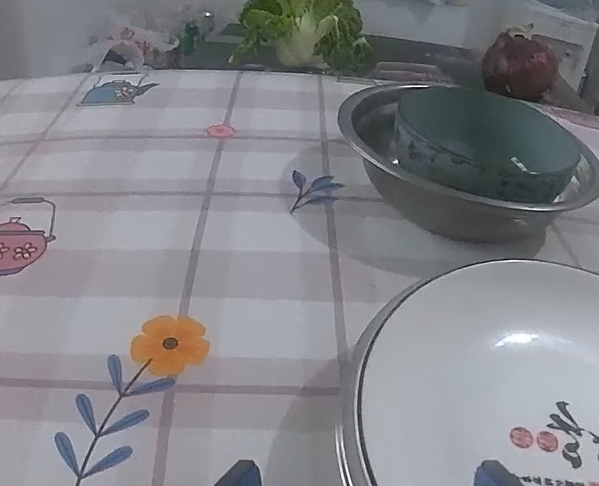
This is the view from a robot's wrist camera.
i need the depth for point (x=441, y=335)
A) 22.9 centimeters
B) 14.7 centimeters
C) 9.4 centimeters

A

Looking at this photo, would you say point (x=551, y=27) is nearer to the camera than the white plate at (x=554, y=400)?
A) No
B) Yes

A

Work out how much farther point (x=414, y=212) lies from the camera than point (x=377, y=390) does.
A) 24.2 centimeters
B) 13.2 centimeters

B

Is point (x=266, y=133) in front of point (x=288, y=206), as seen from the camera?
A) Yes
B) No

B

